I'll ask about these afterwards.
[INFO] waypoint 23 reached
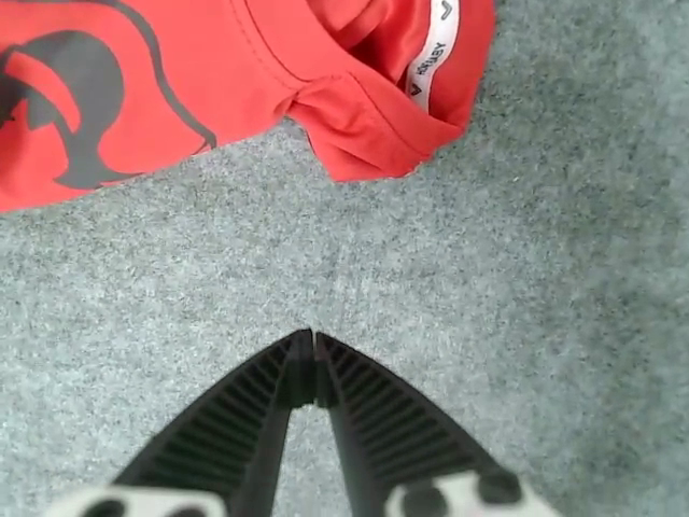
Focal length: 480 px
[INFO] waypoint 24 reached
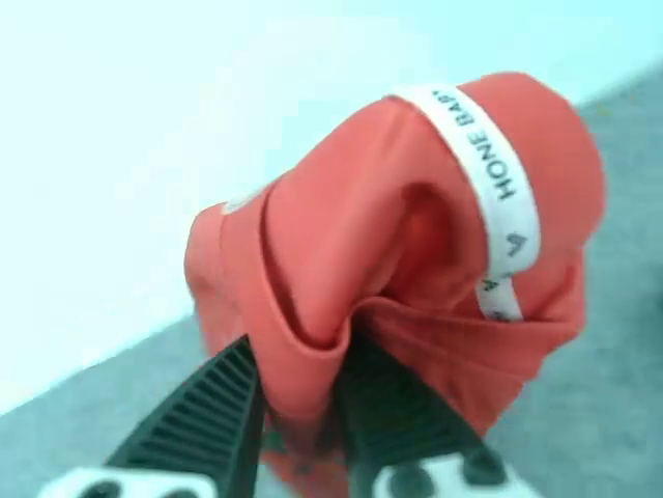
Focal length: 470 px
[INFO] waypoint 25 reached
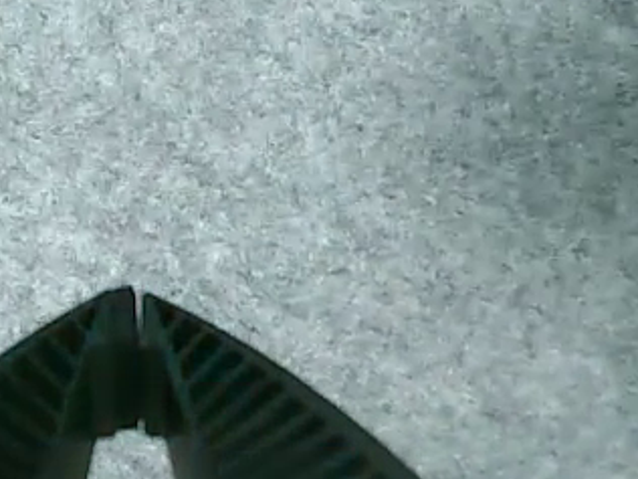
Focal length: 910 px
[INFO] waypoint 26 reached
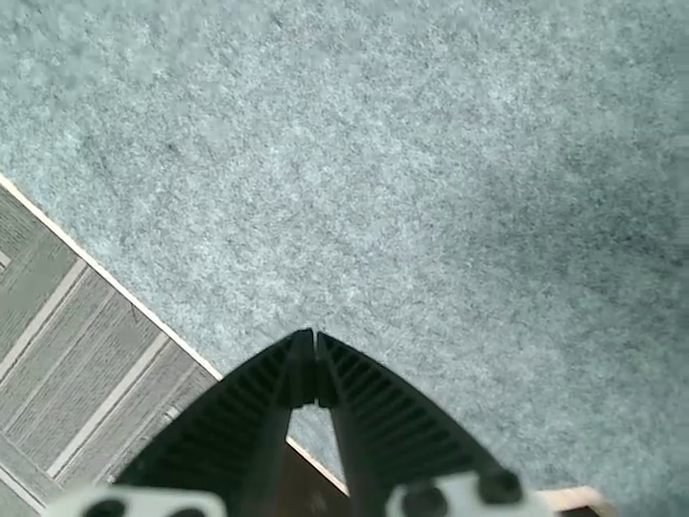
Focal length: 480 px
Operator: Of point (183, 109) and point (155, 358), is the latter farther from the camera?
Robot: yes
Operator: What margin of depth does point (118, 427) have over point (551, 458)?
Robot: 83.1 cm
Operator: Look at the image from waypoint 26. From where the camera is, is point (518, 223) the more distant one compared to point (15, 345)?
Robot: no
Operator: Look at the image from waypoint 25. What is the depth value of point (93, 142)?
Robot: 24.5 cm
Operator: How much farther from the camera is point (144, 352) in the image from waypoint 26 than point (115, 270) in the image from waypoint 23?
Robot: 83.5 cm
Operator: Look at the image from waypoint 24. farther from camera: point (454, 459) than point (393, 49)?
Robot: no
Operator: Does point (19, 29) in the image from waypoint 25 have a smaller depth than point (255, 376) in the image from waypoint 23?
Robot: no
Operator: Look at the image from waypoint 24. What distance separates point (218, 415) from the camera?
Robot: 9.3 cm
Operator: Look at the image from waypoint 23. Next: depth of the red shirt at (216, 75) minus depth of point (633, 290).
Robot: -6.6 cm
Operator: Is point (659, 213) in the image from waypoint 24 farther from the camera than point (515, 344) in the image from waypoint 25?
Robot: yes
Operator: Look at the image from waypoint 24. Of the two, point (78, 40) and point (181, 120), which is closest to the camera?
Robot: point (78, 40)
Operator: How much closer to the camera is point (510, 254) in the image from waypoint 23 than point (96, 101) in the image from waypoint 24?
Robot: 18.1 cm
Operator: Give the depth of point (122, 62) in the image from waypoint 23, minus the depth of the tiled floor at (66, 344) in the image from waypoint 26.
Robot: -87.7 cm
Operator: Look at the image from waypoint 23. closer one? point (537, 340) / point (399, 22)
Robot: point (399, 22)
